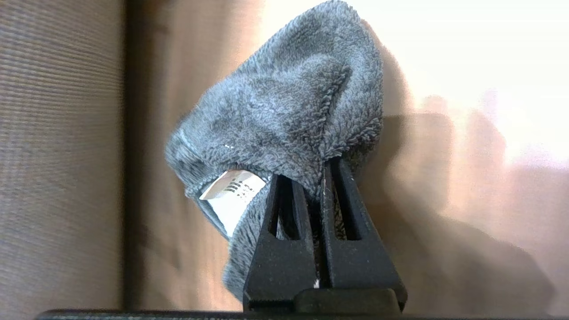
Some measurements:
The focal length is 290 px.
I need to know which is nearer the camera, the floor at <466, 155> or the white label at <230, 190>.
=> The floor.
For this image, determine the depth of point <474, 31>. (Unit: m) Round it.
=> About 0.10 m.
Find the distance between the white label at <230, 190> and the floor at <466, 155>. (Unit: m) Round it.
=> About 0.10 m.
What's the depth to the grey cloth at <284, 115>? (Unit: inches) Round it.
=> About 4 in.
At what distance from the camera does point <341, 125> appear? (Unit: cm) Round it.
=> About 11 cm.
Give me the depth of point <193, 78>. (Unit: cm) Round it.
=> About 19 cm.
